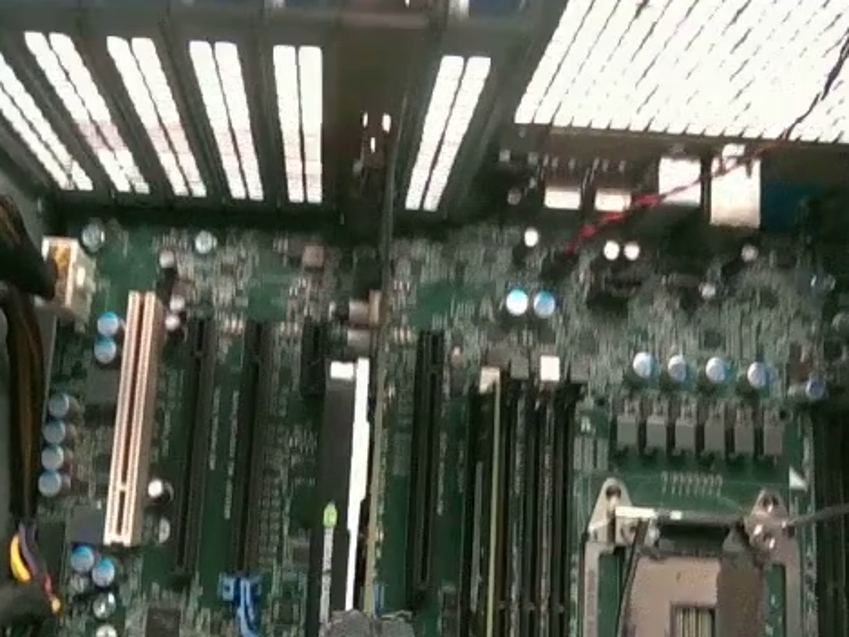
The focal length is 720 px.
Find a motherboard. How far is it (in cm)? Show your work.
Location: (502, 440)
Edges: (40, 483), (810, 483)
Apparent span = 810 - 40 = 770 px
Physical span ~ 27.1 cm
Depth = focal length * physical span / apparent span = 720 * 27.1 / 770 = 25.3 cm
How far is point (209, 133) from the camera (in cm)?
21.1
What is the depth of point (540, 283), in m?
0.26
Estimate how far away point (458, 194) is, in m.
0.24
